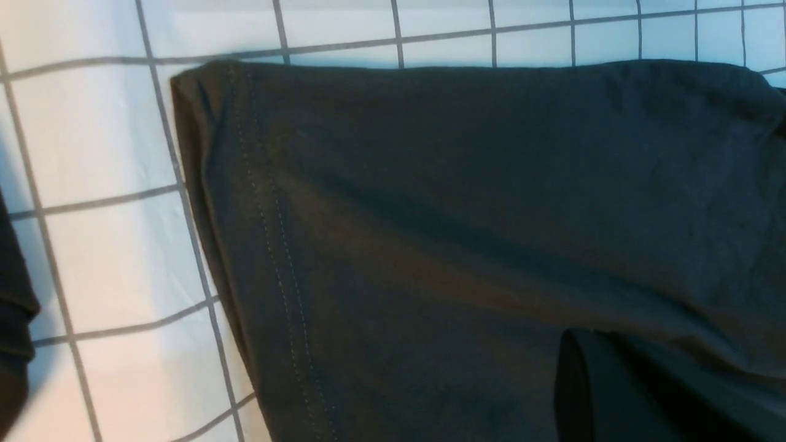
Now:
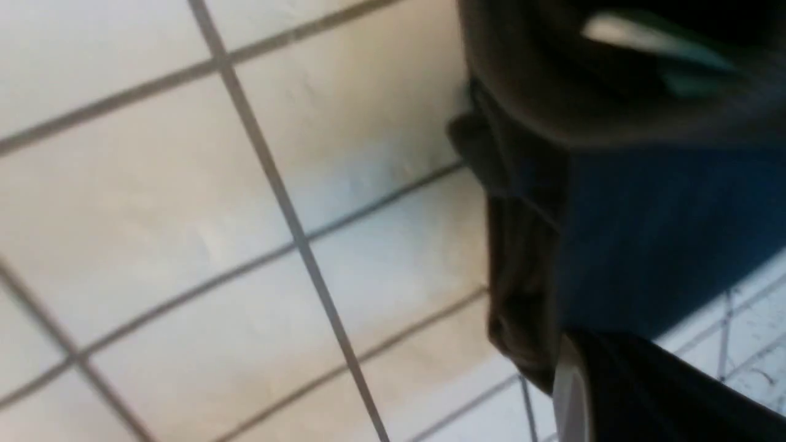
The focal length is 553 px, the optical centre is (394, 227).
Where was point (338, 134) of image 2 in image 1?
out of view
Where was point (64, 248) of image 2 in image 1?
out of view
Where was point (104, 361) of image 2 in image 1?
out of view
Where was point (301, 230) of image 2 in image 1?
out of view
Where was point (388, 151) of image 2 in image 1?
out of view
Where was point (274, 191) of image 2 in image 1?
out of view
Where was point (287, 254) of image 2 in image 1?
out of view
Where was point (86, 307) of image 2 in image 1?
out of view
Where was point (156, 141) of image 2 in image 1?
out of view
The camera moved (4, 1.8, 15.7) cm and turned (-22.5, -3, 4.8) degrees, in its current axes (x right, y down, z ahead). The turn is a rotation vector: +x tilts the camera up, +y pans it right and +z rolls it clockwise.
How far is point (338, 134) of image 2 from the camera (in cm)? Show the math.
Match in image 1: out of view, so can't triangulate
Depth by eye ≈ 10.5 cm
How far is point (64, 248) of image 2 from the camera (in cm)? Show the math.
Match in image 1: out of view, so can't triangulate
Depth by eye ≈ 9.0 cm
